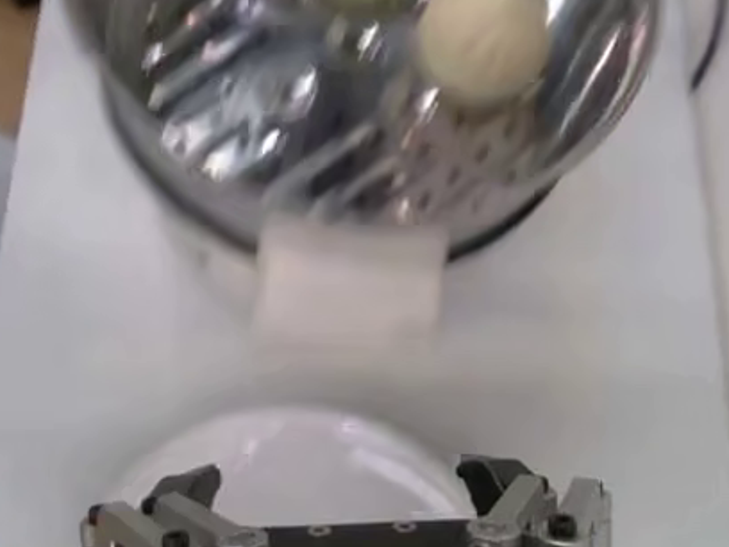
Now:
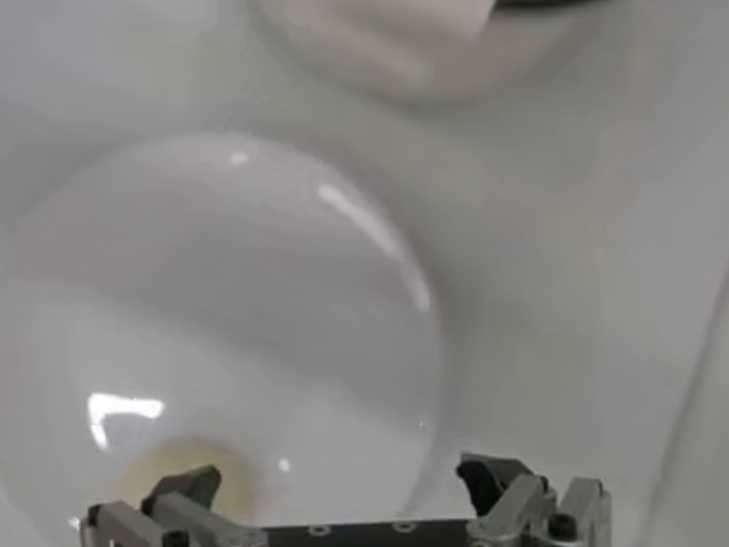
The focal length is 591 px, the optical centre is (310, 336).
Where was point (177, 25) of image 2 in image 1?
[151, 331]
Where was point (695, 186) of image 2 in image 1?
[655, 299]
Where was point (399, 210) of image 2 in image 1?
[399, 421]
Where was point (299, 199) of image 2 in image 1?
[306, 450]
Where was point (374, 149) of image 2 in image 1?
[357, 374]
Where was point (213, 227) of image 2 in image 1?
[237, 504]
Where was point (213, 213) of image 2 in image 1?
[233, 491]
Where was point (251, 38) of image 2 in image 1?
[217, 318]
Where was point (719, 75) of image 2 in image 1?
[632, 198]
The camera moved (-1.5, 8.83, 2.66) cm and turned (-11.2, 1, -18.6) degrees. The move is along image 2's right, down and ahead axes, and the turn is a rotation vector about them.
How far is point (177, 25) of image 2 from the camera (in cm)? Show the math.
Same point in image 1: (151, 331)
Lens distortion: small
Without the rotation = (151, 331) rotated by (11.2, -1, 18.6) degrees = (164, 161)
Shift in y = 161 - 25 = 136 px
Pixels from centre = 161 - 336 = -175 px
Depth = (focal length × move down - pixels from centre × move ahead) / shift = (591 × 8.83 - (-175) × 2.66) / 136 = (5218.53 - (-465.5)) / 136 = 5684.03 / 136 = 41.8 cm
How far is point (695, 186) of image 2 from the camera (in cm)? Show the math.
Same point in image 1: (655, 299)
Lens distortion: small
Without the rotation = (655, 299) rotated by (11.2, -1, 18.6) degrees = (658, 296)
Shift in y = 296 - 186 = 110 px
Pixels from centre = 296 - 336 = -40 px
Depth = (focal length × move down - pixels from centre × move ahead) / shift = (591 × 8.83 - (-40) × 2.66) / 110 = (5218.53 - (-106.4)) / 110 = 5324.93 / 110 = 48.4 cm
